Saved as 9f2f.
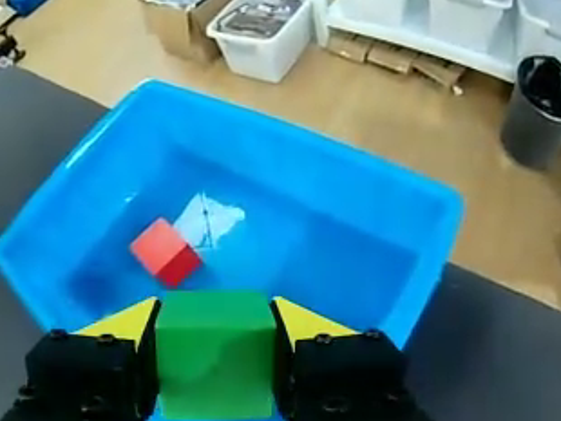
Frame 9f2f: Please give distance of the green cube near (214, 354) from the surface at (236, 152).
Around 6.9 inches.

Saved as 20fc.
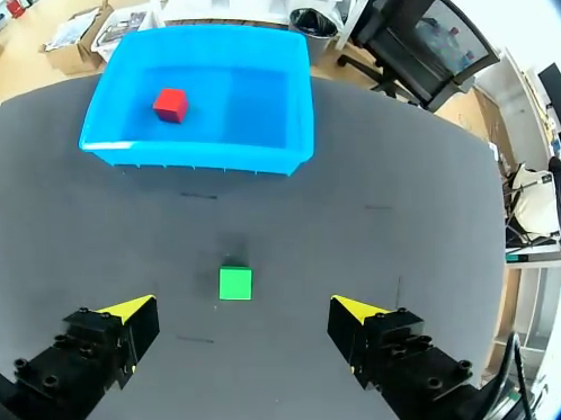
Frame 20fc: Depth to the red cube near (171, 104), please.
Around 8.7 inches.

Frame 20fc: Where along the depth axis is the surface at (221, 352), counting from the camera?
Around 8.7 inches.

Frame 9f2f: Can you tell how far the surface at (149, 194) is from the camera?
Around 11.1 inches.

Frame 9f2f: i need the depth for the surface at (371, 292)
Around 8.8 inches.

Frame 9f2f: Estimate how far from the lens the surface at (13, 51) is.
Around 70.3 inches.

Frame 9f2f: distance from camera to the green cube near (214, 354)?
Around 3.9 inches.

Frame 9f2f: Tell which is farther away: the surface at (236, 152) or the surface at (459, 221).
The surface at (236, 152).

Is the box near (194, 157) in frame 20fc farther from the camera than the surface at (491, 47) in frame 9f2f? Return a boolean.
False

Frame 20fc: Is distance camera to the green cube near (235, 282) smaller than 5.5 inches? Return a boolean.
False

